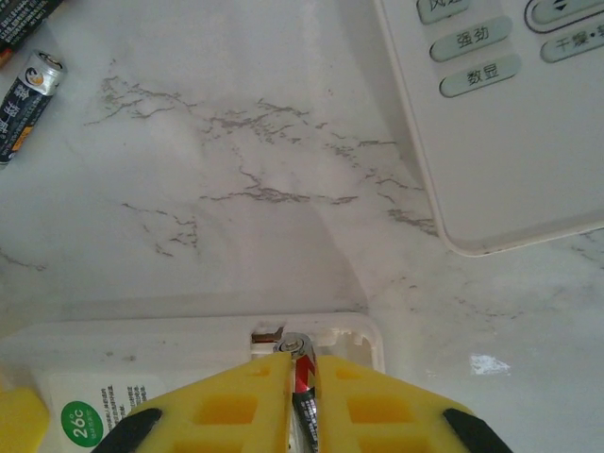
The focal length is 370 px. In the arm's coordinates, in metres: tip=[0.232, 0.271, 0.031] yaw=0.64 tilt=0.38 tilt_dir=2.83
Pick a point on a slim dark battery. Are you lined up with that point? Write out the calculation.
Slim dark battery: pixel (302, 382)
Spot straight below the gripper: (305, 370)
Offset right in the image ≈ -0.001 m
Offset up in the image ≈ -0.003 m
Image right, in the arm's axes = (cos(yaw), sin(yaw)) = (cos(0.64), sin(0.64)) = (0.802, 0.597)
Image up, in the arm's axes = (-sin(yaw), cos(yaw)) = (-0.597, 0.802)
Move = offset right × image right + offset up × image up = -0.001 × (0.802, 0.597) + (-0.003) × (-0.597, 0.802) = (0.001, -0.003) m
Target = tip + move = (0.232, 0.271) + (0.001, -0.003) = (0.233, 0.268) m
Length of the move = √(0.001² + (-0.003)²) = 0.003 m
Lined up (within 0.02 m)? 0.003 < 0.02, so yes
